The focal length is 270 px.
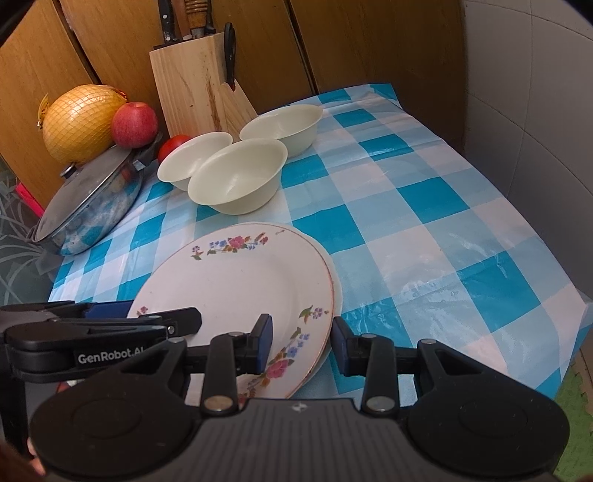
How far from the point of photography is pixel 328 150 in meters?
0.344

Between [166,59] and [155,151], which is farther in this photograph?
[155,151]

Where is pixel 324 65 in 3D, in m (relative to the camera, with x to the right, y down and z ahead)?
(0.050, -0.365, 0.432)

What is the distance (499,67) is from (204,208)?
61.9cm

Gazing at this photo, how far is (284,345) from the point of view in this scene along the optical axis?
14.9cm

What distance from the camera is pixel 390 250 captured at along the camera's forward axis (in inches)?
8.68

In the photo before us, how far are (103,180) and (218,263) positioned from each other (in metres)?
0.278

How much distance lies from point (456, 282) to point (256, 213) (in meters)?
0.211

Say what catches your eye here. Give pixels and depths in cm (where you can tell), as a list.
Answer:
- tiled wall (530, 111)
- pomelo (82, 120): 30.0 cm
- apple (133, 125): 33.3 cm
- wooden knife block (200, 85): 34.9 cm

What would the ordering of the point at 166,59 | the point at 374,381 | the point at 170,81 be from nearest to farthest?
the point at 374,381 → the point at 166,59 → the point at 170,81

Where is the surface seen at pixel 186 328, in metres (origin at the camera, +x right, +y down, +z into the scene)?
(-0.074, 0.047, 0.169)

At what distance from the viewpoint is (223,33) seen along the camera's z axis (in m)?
0.316

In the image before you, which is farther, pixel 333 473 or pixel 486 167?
pixel 486 167

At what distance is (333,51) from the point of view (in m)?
0.410

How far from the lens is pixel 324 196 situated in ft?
0.935

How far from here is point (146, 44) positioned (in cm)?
32.5

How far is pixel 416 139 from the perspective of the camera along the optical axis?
1.038 ft

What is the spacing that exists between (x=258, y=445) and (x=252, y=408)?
0.012 meters
